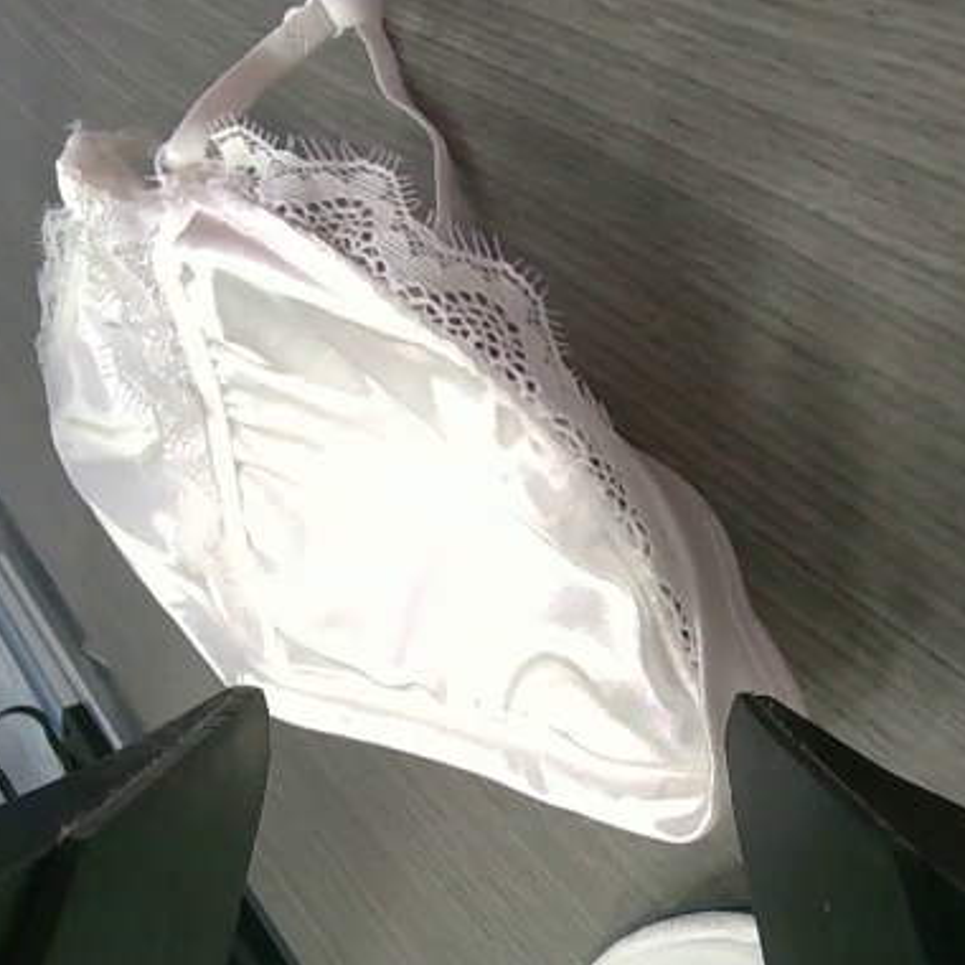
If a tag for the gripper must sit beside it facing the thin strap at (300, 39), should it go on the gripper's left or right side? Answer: left
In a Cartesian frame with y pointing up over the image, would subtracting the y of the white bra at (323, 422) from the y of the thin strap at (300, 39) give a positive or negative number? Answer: positive
